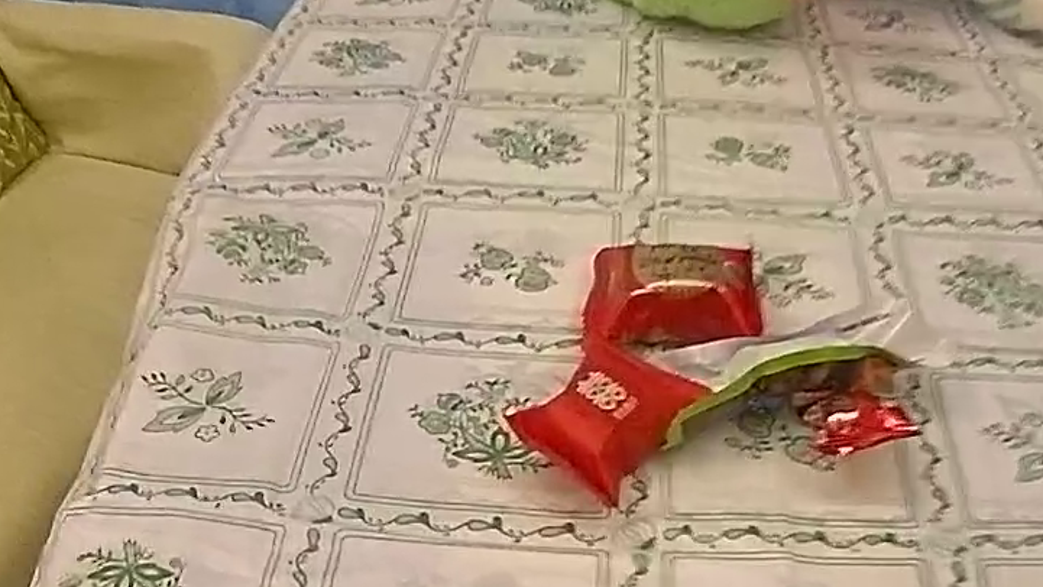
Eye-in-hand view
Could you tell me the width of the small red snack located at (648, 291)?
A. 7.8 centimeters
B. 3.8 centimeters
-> B.
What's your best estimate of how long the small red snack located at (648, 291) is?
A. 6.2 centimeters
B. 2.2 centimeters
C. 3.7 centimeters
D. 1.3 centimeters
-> A.
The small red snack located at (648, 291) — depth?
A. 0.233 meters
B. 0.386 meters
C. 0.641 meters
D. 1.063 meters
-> B.
